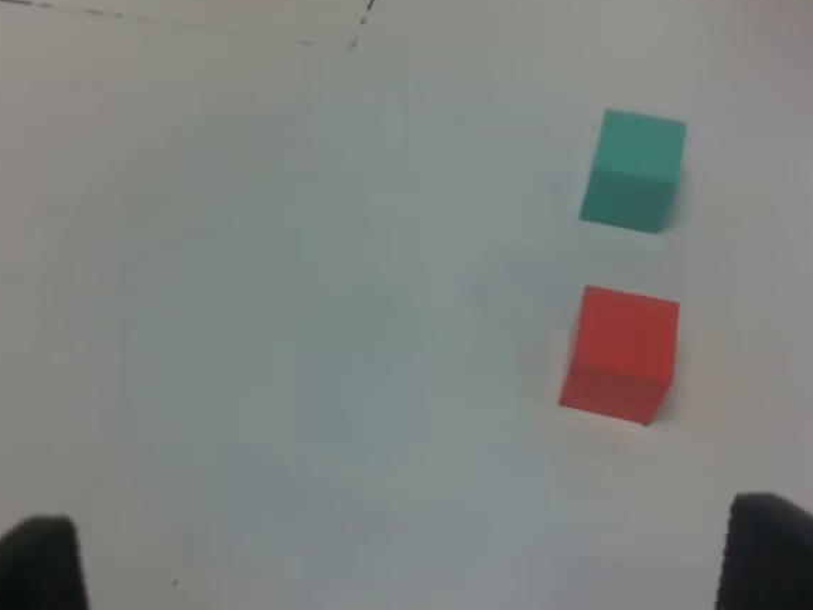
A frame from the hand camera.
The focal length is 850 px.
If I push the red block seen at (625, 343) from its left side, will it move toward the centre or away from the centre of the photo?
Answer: Away from the centre.
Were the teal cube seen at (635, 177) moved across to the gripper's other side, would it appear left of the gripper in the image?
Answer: Yes.
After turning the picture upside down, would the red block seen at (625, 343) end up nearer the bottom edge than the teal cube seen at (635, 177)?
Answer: No.
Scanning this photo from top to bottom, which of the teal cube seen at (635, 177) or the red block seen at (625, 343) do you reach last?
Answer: The red block.
